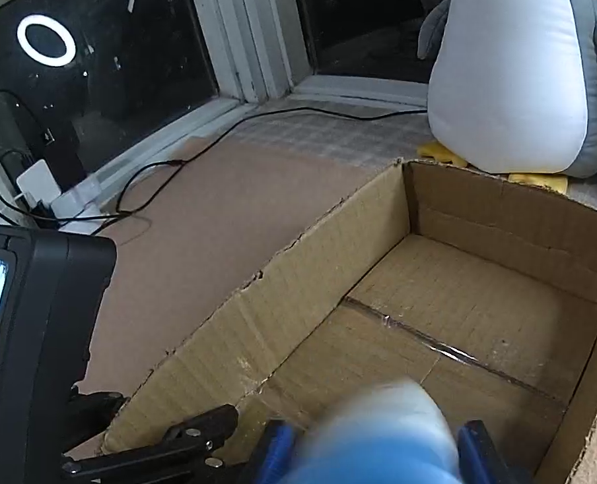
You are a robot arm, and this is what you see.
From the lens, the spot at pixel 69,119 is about 20.2 inches away.
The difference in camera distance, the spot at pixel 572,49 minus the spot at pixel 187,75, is -14.7 inches.
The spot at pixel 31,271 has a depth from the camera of 3.2 inches.
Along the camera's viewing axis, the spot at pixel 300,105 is 23.9 inches out.
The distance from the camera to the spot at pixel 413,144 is 17.0 inches.
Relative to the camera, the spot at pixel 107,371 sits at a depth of 11.1 inches.
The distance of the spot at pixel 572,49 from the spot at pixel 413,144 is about 8.2 inches.
